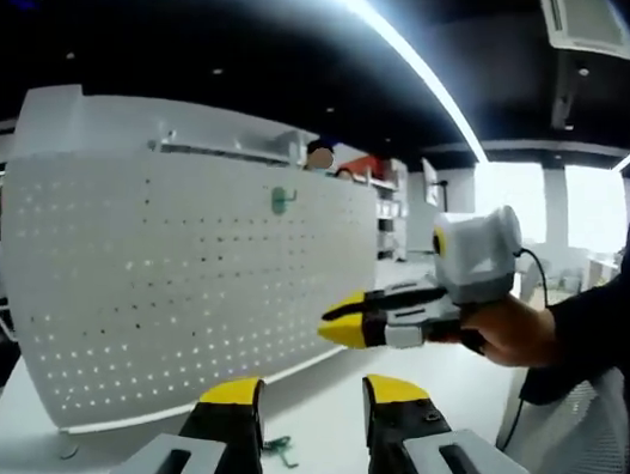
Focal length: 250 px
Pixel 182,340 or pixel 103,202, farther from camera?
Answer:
pixel 182,340
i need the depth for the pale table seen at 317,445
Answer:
24.3 centimetres
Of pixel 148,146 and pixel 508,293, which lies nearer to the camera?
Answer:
pixel 508,293
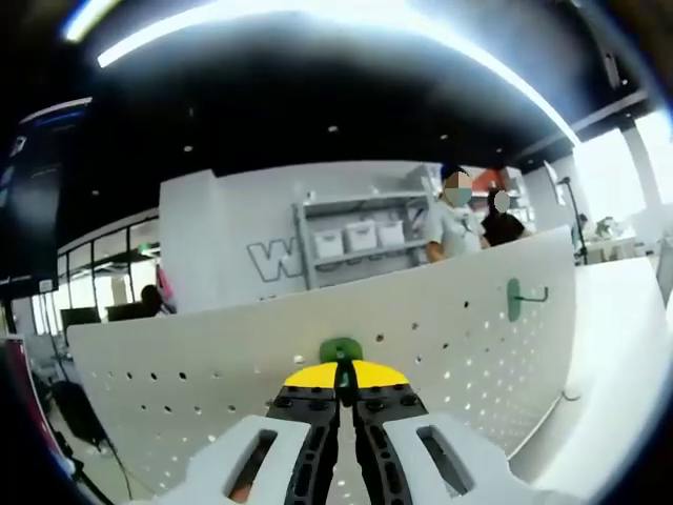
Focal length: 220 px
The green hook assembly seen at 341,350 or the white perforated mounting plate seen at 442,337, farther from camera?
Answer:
the white perforated mounting plate
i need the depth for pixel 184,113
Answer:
136.7 centimetres
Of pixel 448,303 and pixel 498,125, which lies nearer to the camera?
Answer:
pixel 448,303
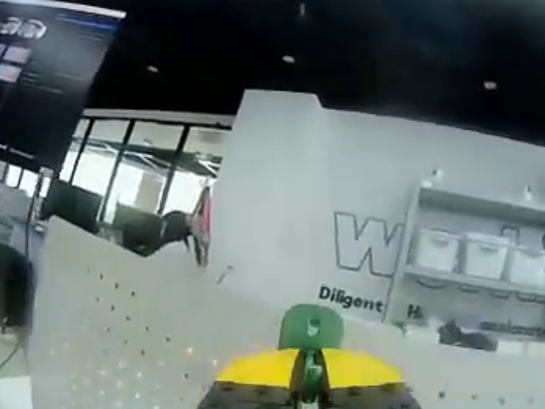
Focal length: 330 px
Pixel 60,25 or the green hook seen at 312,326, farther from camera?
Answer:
pixel 60,25
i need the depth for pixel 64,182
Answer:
240.0 centimetres
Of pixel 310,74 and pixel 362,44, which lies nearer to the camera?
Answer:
pixel 362,44
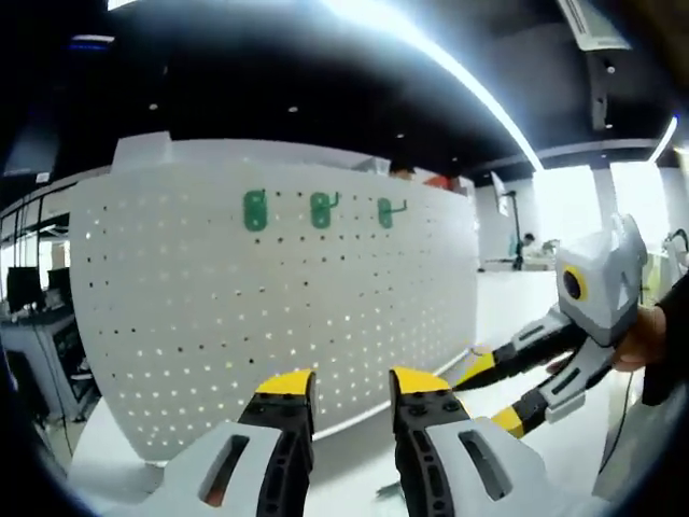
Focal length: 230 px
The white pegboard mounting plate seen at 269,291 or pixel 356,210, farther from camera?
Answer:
pixel 356,210
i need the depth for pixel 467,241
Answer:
45.2 centimetres
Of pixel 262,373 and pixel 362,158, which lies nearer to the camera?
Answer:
pixel 262,373
